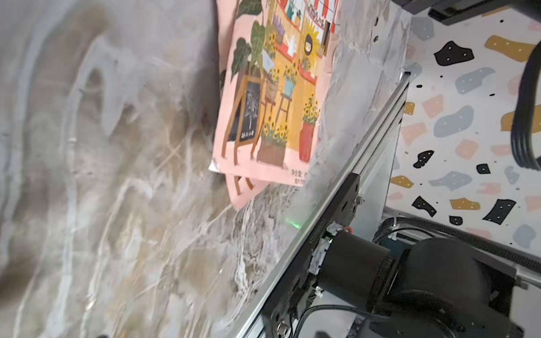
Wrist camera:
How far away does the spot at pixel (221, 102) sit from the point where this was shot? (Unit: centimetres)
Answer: The depth is 13.6 centimetres.
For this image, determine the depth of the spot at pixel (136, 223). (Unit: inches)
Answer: Maybe 4.8 inches.
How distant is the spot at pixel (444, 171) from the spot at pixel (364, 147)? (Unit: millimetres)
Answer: approx 238 millimetres
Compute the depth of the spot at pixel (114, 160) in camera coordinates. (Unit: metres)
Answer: Around 0.105 metres.
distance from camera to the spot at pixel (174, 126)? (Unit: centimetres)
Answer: About 12.7 centimetres from the camera.
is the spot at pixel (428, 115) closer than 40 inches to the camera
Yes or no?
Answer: Yes.
